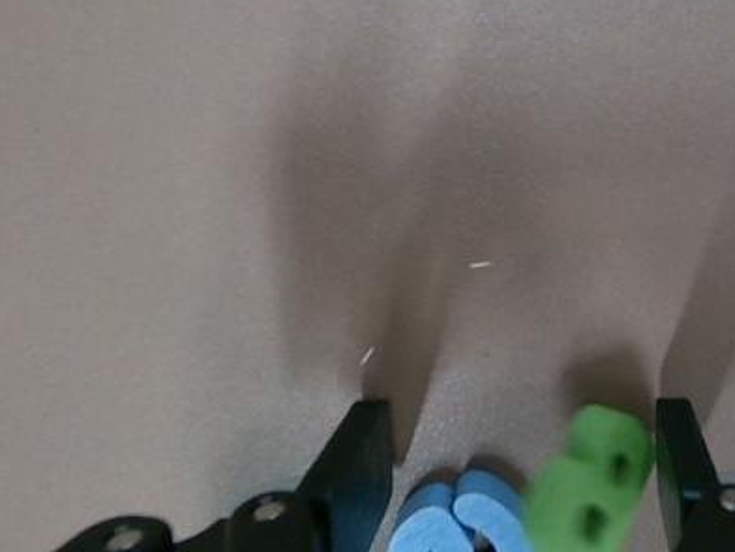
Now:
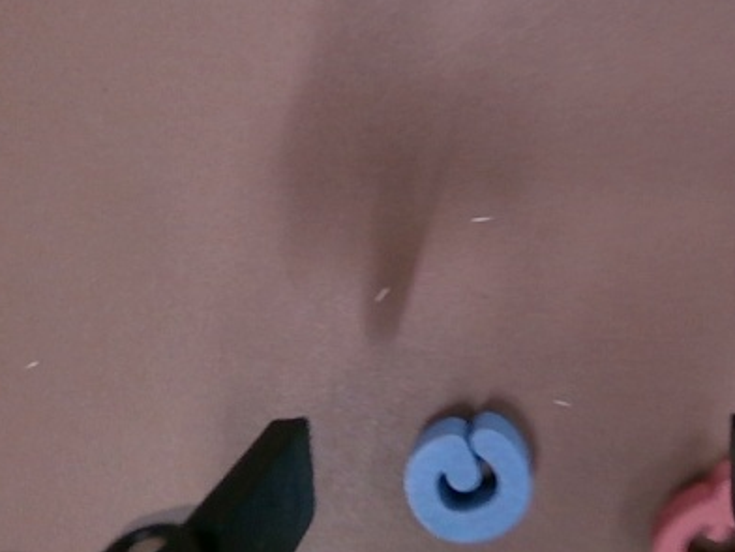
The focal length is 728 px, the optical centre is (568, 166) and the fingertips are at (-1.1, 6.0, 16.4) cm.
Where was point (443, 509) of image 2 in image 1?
out of view
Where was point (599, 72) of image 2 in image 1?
[611, 86]
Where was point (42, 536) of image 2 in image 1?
out of view
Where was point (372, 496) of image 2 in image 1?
out of view
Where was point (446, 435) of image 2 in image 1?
[426, 508]
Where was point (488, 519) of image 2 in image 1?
out of view
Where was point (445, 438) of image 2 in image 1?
[425, 512]
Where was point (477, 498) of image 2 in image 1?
out of view
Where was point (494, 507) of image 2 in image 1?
out of view
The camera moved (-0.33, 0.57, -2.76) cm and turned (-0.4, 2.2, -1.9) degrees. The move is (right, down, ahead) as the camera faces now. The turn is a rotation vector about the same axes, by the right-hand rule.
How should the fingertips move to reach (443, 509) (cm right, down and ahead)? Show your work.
Match in image 1: out of view, so can't triangulate
Depth ≈ 18.1 cm
Right of the camera = (x - centre x) × depth / focal length = (443 - 568) × 18.1 / 728 = -3.1 cm
Down from the camera = (y - centre y) × depth / focal length = (509 - 166) × 18.1 / 728 = 8.5 cm
Offset = (right, down, depth) - fingertips = (-3.1, 8.5, 18.1) - (-1.1, 6.0, 16.4) = (-2.0, 2.5, 1.7) cm
Would the fingertips close on that exact spot? no
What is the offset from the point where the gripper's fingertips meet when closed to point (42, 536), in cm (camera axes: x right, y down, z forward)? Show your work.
Match in image 1: out of view, so can't triangulate
Depth ≈ 18.6 cm
Right of the camera ≈ -13.6 cm
Down from the camera ≈ 9.5 cm
Offset = (right, down, depth) - fingertips = (-13.6, 9.5, 18.6) - (-1.1, 6.0, 16.4) = (-12.5, 3.5, 2.2) cm
Would the fingertips close on that exact spot? no
